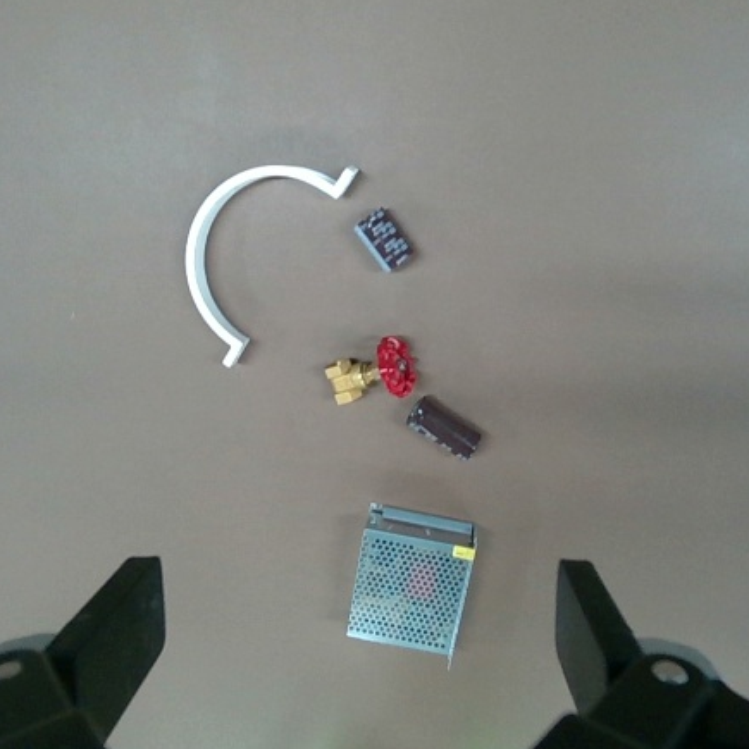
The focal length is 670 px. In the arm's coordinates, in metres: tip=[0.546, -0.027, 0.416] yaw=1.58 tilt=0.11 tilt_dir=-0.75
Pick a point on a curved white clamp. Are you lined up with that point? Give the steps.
Curved white clamp: pixel (236, 341)
Going straight down, the gripper lands at: (425, 336)
Gap right in the picture ≈ -0.160 m
Gap up in the picture ≈ 0.000 m
Picture right, in the arm's axes = (cos(yaw), sin(yaw)) = (cos(1.58), sin(1.58)) = (-0.009, 1.000)
Picture up, in the arm's axes = (-sin(yaw), cos(yaw)) = (-1.000, -0.009)
Move = gap right × picture right + gap up × picture up = -0.160 × (-0.009, 1.000) + 0.000 × (-1.000, -0.009) = (0.001, -0.160) m
New position = tip + move = (0.546, -0.027) + (0.001, -0.160) = (0.547, -0.187) m
Length of the move = √(0.001² + (-0.160)²) = 0.160 m
Lined up (within 0.02 m)? 0.160 ≥ 0.02, so no
